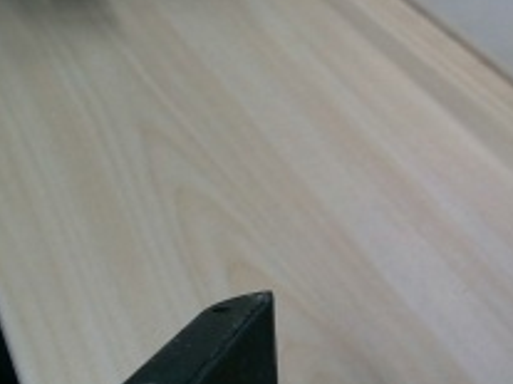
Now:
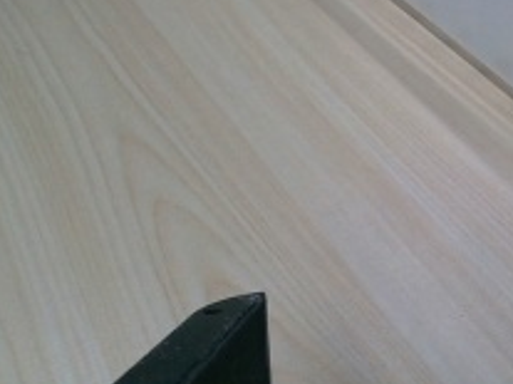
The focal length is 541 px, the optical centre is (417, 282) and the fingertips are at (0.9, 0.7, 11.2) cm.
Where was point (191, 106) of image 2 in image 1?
[208, 100]
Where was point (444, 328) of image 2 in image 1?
[450, 302]
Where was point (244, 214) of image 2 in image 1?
[260, 200]
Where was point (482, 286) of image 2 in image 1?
[485, 263]
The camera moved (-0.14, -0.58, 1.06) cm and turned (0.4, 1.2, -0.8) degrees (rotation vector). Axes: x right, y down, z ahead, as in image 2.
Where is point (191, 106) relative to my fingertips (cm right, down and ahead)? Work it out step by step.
In image 1: (208, 100)
Lens distortion: small
Corrected for the turn = (208, 100) rotated by (-0.4, -1.2, 0.8) degrees = (198, 100)
Shift in x = 198 − 191 = 7 px, too small to triangulate
Depth by eye ≈ 21.4 cm
Right of the camera = (x − centre x) × depth ÷ focal length = (191 − 417) × 21.4 ÷ 541 = -8.9 cm
Down from the camera = (y − centre y) × depth ÷ focal length = (106 − 282) × 21.4 ÷ 541 = -7.0 cm
From the fingertips = (right, down, depth) − fingertips = (-8.9, -7.0, 21.4) − (0.9, 0.7, 11.2) = (-9.8, -7.7, 10.2) cm
If I closed now, would that point be between the fingertips? no
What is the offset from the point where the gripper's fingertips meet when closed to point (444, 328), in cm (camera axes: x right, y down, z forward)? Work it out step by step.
In image 1: (450, 302)
Lens distortion: small
Corrected for the turn = (450, 302) rotated by (-0.4, -1.2, 0.8) degrees = (438, 306)
Shift in y = 306 − 328 = -22 px
Pixels from centre = 306 − 282 = 24 px
Depth = (focal length × move down − pixels from centre × move ahead) ÷ shift = (541 × (-0.58) − 24 × 1.06) ÷ (-22) = (-313.78 − 25.44) ÷ (-22) = -339.22 ÷ (-22) = 15.4 cm
Right of the camera = (x − centre x) × depth ÷ focal length = (444 − 417) × 15.4 ÷ 541 = 0.8 cm
Down from the camera = (y − centre y) × depth ÷ focal length = (328 − 282) × 15.4 ÷ 541 = 1.3 cm
From the fingertips = (right, down, depth) − fingertips = (0.8, 1.3, 15.4) − (0.9, 0.7, 11.2) = (-0.1, 0.6, 4.2) cm
If I closed now, would that point be between the fingertips? no
